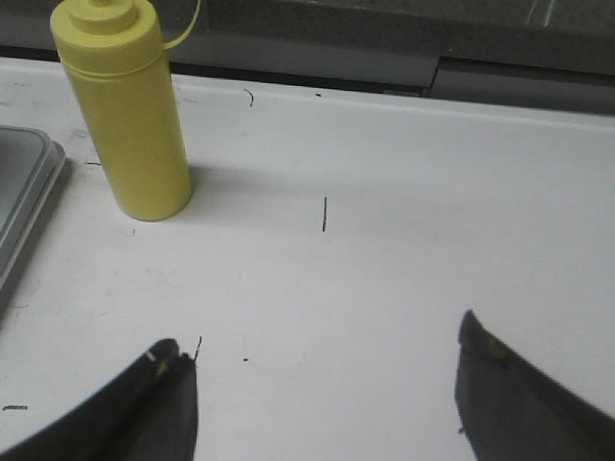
Input: How far forward must the end effector still travel before its fingertips draw level with the seasoning bottle at (125, 114) (centimetres)? Answer in JSON.
Output: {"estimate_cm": 22.5}
Input: I need to line up with the seasoning bottle at (125, 114). How far sideways (centimetres)? Answer in JSON. Use signs: + is right.
Output: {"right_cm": -12.3}
Input: Which one, up or down in the camera frame, makes the tool point straight at the seasoning bottle at (125, 114)? Answer in JSON.
Output: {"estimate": "up"}
